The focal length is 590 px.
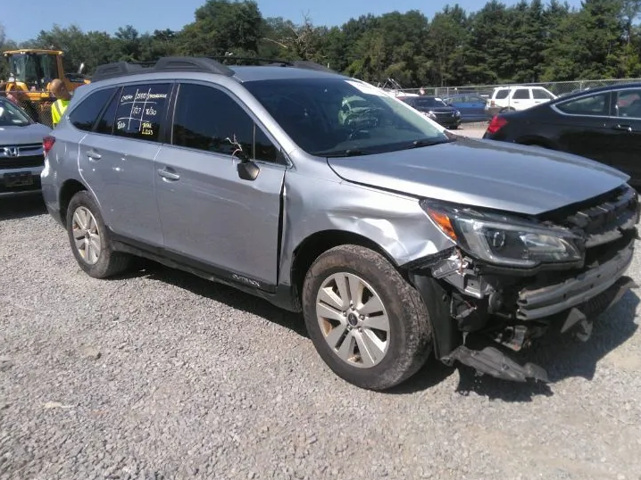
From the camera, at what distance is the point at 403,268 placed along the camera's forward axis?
3063mm

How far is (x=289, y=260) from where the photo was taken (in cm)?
362

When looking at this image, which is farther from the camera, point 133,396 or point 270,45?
point 270,45

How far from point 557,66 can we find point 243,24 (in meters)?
40.0

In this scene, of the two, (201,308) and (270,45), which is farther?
(270,45)

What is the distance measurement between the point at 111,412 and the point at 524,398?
230 cm

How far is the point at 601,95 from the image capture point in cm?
814

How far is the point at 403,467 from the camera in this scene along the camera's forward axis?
9.19ft

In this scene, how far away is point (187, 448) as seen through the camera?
3.00m

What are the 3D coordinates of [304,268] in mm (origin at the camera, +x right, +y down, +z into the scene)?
(-96, 179, 3678)

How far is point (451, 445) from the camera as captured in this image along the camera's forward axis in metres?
2.94

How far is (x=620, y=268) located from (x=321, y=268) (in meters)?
1.74

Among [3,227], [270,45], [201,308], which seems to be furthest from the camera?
[270,45]

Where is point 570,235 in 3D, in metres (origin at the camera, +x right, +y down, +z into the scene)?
(1.23, -0.02, 2.91)

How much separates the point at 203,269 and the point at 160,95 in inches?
57.2

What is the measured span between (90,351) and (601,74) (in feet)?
217

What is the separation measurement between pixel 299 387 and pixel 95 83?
3.65 metres

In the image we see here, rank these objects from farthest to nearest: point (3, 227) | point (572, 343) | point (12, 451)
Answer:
point (3, 227) → point (572, 343) → point (12, 451)

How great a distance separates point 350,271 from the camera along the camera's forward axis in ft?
10.7

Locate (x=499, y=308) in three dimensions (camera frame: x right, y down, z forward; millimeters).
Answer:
(874, 333, 2898)

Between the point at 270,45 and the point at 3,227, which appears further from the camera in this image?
the point at 270,45

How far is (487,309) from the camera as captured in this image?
2.88 metres

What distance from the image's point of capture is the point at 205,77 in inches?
170
